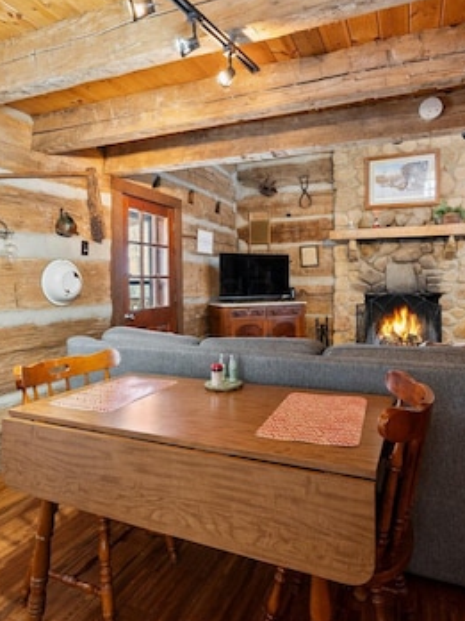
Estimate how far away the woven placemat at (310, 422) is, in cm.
133.2
